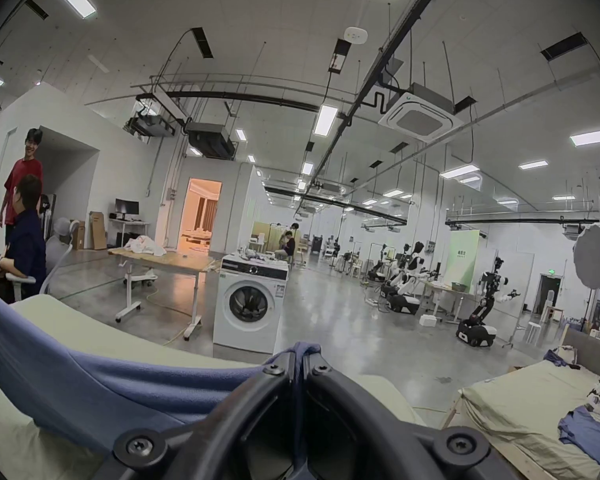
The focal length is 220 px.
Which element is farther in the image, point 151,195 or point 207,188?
point 207,188

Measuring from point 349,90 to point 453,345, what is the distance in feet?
20.320

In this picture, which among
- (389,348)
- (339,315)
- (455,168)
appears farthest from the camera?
(455,168)

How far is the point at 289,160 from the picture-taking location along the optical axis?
8887mm

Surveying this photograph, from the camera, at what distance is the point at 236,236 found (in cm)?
666.8

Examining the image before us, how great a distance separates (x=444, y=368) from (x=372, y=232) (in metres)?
6.632

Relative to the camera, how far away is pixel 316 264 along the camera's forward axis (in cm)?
800.1

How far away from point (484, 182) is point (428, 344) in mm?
8141

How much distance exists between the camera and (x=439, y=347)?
260.9 cm

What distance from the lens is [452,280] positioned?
437.5 cm

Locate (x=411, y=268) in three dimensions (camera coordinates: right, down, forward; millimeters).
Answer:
(2408, 587, 4413)

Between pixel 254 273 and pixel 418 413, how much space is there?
5.907ft

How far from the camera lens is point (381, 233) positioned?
27.106 feet

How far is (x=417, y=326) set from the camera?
3.525 metres

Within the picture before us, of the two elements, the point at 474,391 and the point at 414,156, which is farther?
the point at 414,156

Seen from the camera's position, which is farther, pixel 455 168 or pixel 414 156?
pixel 414 156

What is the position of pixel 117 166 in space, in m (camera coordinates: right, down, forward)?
(-4.711, -1.999, 4.367)

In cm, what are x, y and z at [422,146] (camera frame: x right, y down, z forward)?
(422.4, -332.5, 665.6)

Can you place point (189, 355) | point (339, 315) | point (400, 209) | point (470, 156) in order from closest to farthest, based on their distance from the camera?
point (189, 355), point (339, 315), point (470, 156), point (400, 209)

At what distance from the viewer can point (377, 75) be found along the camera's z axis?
2484 millimetres

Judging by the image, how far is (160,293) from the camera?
2776 millimetres

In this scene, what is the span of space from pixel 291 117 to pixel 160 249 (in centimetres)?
689.5

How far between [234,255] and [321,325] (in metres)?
1.672
